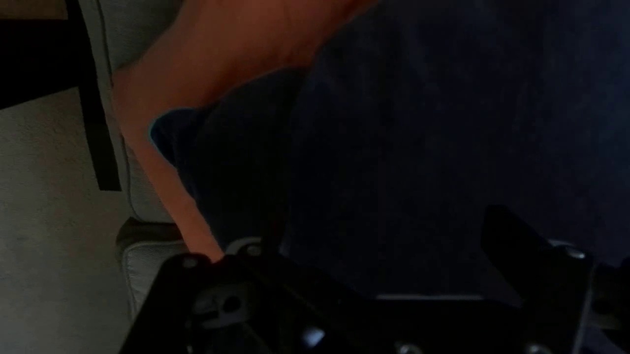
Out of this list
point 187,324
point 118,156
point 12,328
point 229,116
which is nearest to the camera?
point 187,324

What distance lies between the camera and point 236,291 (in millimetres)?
113

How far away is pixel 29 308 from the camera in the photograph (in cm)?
108.2

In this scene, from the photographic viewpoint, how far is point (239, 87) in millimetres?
257

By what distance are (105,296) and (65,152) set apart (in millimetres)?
462

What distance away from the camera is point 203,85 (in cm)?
31.5

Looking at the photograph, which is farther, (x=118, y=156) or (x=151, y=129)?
(x=118, y=156)

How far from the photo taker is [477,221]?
193 mm

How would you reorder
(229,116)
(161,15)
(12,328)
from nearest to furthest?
(229,116)
(161,15)
(12,328)

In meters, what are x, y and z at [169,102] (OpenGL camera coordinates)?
(-0.136, 0.070, -0.331)

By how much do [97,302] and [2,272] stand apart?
26.1 centimetres

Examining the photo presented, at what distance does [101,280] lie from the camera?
3.517 feet

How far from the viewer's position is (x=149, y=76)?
34.5 centimetres

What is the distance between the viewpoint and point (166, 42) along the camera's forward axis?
13.18 inches

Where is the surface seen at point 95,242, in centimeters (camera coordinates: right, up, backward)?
(-62.7, -18.2, -101.9)

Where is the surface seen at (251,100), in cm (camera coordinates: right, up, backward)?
(-4.4, 5.3, -24.4)

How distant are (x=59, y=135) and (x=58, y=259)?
0.376 m

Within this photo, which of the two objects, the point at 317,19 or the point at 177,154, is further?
the point at 317,19

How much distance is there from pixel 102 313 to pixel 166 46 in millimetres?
1088

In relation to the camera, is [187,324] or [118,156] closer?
[187,324]

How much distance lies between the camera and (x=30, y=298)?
1.070 m

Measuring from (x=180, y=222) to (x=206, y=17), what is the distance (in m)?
0.195

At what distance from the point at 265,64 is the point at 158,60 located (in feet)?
0.362
